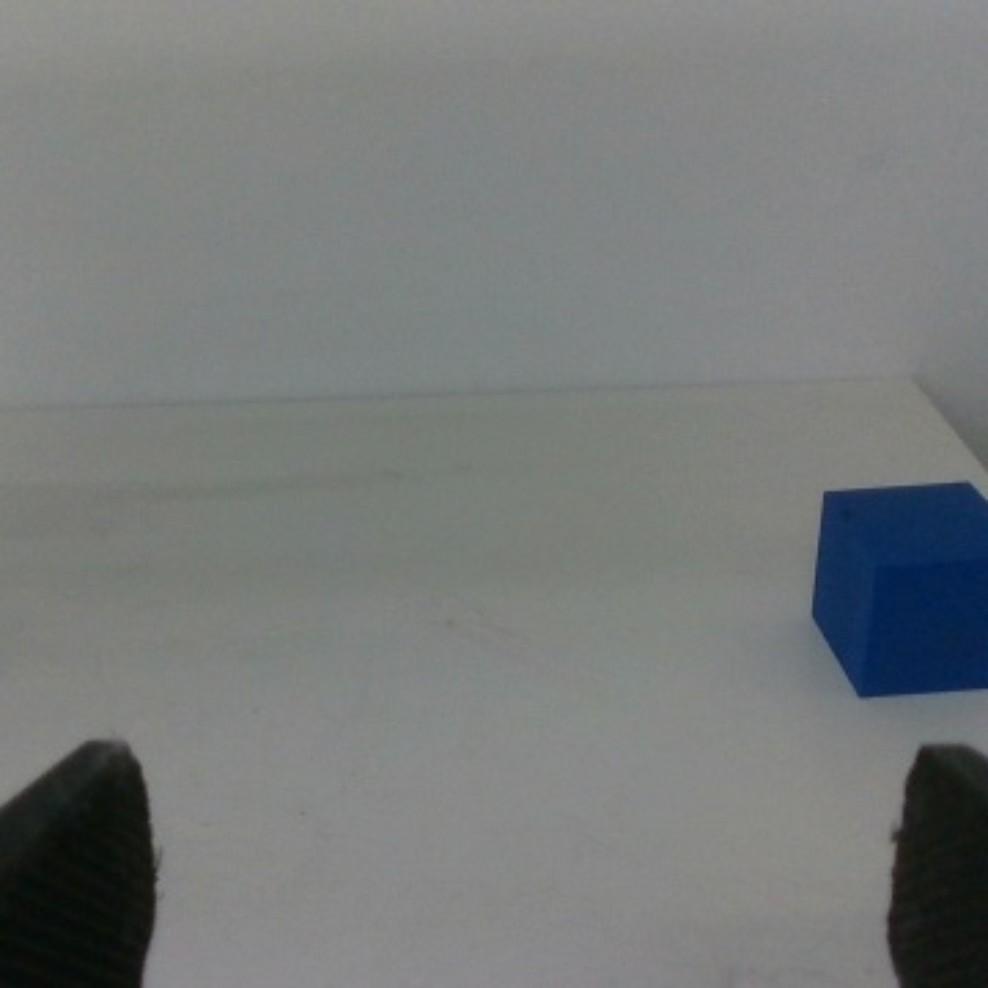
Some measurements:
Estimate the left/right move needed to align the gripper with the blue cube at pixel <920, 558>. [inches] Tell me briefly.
From here, 5.2 inches right.
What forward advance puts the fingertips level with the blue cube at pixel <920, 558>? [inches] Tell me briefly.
9.8 inches along the approach axis.
